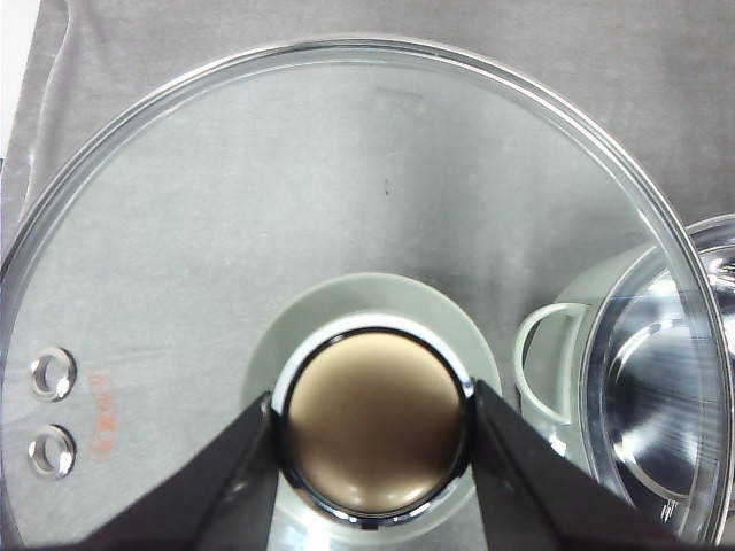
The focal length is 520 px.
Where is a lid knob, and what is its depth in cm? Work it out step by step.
Position in the image: (377, 428)
Edge pixels: (361, 526), (379, 312)
Apparent span = sqrt((379 - 361)**2 + (526 - 312)**2) = 215 px
Physical span ~ 4.4 cm
Distance = focal length * physical span / apparent span = 520 * 4.4 / 215 = 10.6 cm
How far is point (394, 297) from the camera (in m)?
0.126
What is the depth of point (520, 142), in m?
0.488
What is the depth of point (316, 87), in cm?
50.7
